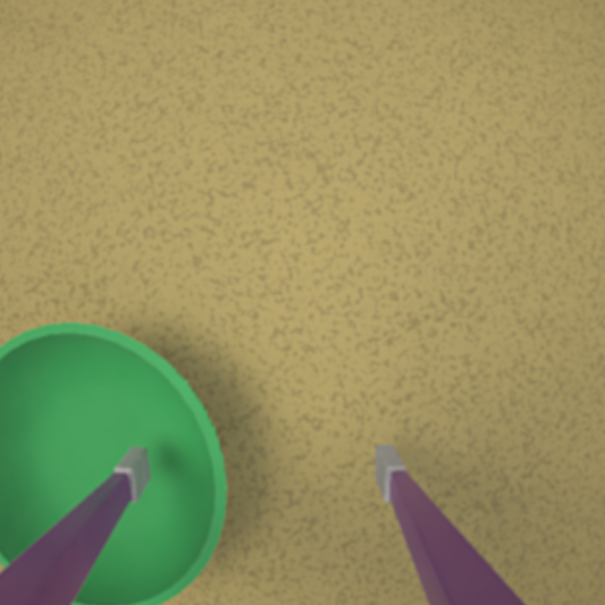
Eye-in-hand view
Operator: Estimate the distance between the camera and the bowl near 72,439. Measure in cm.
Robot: 14.1
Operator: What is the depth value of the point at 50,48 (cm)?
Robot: 16.2
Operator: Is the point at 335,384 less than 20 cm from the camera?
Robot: yes
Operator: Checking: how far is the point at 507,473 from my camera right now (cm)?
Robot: 14.8
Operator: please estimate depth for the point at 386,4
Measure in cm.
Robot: 16.8
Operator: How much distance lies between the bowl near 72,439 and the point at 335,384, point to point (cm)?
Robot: 9.0
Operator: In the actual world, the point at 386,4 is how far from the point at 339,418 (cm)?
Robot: 16.3
